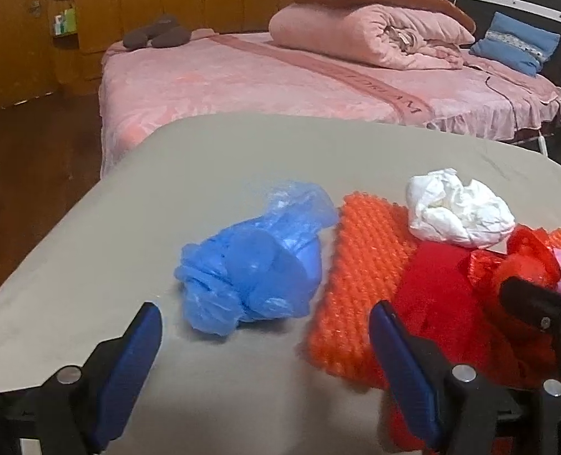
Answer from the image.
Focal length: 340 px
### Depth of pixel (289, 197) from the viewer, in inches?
8.1 in.

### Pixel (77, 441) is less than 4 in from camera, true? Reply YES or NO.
YES.

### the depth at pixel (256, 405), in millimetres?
144 mm.

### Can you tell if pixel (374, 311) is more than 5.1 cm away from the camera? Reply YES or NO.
YES.

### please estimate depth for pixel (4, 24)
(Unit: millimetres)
2006 mm.

